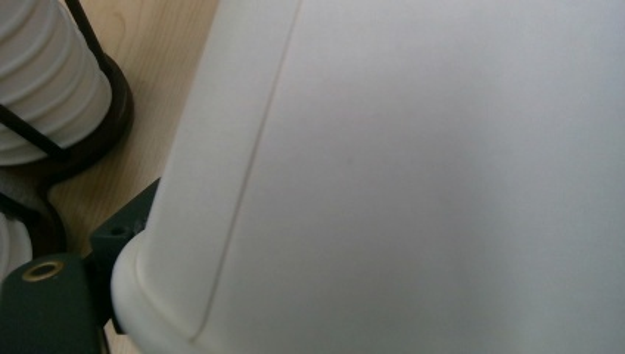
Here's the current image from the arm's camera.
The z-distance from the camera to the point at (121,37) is 0.239 metres.
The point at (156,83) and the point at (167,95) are 0.013 metres apart.
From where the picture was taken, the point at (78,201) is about 0.183 metres away.
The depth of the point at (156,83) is 0.226 metres.
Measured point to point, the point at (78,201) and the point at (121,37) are 0.132 metres apart.
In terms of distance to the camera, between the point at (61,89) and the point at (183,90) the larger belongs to the point at (183,90).
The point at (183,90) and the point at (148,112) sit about 0.029 metres from each other.
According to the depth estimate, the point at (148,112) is 0.215 metres from the camera.
